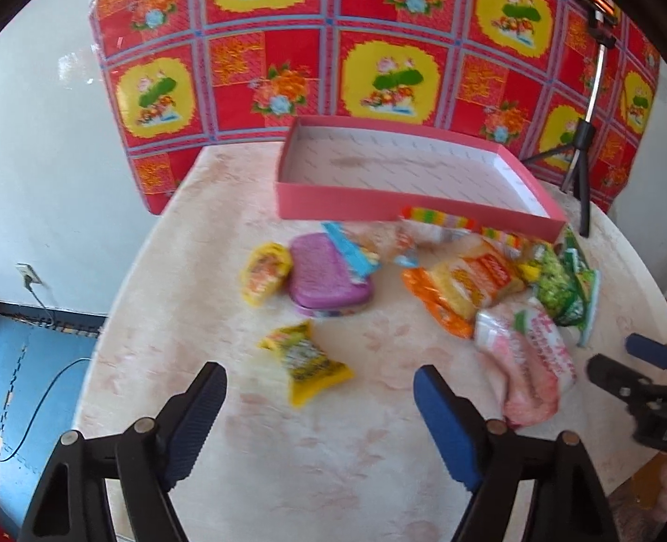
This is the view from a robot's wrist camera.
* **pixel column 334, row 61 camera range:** 0.261 metres.
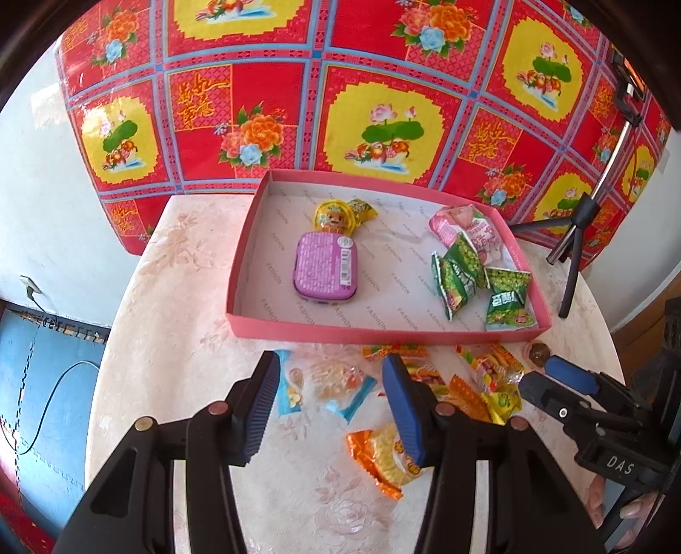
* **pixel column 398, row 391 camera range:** 0.091 metres.
